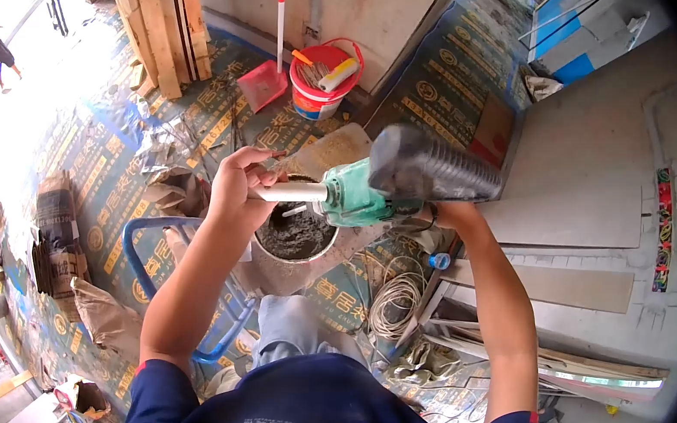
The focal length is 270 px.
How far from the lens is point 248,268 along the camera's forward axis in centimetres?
116.5

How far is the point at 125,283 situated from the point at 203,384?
0.79 meters

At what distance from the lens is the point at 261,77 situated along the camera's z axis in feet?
4.57

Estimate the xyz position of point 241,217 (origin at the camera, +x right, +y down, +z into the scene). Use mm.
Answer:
(-112, 7, 293)

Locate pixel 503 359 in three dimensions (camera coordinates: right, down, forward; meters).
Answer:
(0.242, 0.206, 0.279)

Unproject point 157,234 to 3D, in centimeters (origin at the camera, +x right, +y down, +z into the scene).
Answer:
(-105.9, 13.5, 129.8)

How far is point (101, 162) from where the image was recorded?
45.48 inches

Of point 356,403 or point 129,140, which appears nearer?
point 356,403

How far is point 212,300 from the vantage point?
0.973ft

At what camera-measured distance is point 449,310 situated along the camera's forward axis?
163.2 cm

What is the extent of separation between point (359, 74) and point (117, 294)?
1.77 m

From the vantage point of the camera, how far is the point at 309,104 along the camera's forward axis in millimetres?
1277

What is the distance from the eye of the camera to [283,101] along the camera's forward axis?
1430 millimetres

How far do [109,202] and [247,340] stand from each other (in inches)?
47.08

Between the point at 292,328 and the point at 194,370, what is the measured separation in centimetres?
109.1

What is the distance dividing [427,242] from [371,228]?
13.27 inches

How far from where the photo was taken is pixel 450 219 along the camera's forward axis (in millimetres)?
368

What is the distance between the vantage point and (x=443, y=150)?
194mm

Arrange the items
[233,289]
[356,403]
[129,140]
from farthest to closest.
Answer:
1. [129,140]
2. [233,289]
3. [356,403]

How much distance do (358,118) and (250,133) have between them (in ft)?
2.05

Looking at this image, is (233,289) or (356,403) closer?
(356,403)

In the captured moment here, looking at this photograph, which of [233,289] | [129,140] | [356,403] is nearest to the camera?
[356,403]
